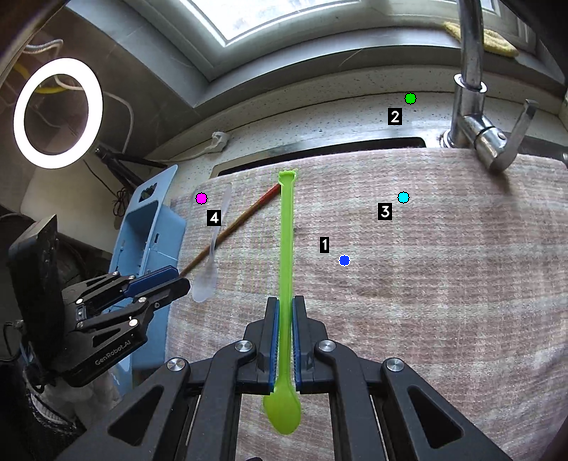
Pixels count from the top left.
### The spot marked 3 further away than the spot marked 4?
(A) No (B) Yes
(A) No

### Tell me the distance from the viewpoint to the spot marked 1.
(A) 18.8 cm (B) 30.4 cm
(A) 18.8 cm

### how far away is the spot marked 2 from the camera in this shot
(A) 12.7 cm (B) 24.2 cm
(B) 24.2 cm

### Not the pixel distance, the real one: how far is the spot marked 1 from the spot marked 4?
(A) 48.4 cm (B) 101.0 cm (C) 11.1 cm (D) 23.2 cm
(D) 23.2 cm

